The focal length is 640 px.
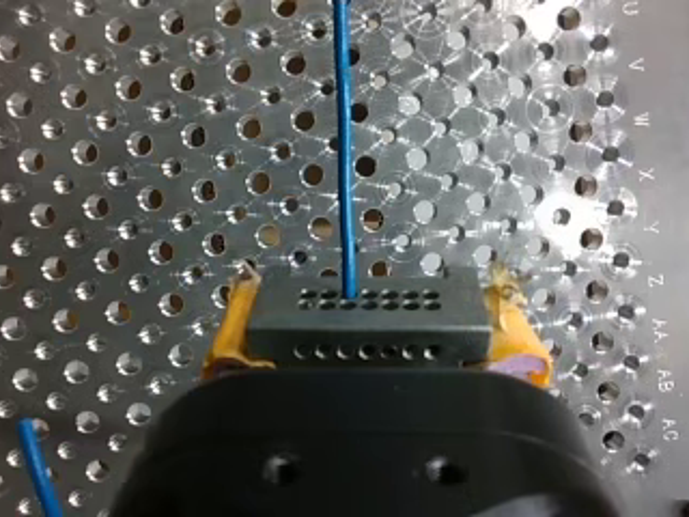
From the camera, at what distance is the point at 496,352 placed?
4.32 inches

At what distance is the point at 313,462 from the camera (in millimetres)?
72

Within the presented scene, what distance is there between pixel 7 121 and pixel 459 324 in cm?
20.2

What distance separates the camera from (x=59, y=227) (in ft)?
0.80

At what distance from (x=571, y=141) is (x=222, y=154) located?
12.9cm

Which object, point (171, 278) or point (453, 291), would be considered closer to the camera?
point (453, 291)

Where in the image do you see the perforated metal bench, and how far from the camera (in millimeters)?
(74,162), 240 millimeters

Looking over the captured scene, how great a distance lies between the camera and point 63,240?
244 mm

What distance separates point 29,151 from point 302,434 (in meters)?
0.21

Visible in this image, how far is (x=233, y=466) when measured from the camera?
0.235 feet

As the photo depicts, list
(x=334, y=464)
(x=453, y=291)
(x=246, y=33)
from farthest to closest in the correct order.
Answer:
1. (x=246, y=33)
2. (x=453, y=291)
3. (x=334, y=464)

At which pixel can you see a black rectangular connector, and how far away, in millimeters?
[360, 313], 111 millimeters

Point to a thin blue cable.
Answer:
[343,138]

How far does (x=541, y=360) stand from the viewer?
11.1cm

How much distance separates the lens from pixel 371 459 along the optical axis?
72 millimetres

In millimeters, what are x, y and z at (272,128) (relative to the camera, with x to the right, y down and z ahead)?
(-26, -48, 237)

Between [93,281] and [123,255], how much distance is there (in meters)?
0.01

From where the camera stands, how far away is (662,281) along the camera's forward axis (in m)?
0.24

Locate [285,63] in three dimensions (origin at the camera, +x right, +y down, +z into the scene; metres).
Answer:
(-0.021, -0.071, 0.235)

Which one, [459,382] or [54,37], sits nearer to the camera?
[459,382]
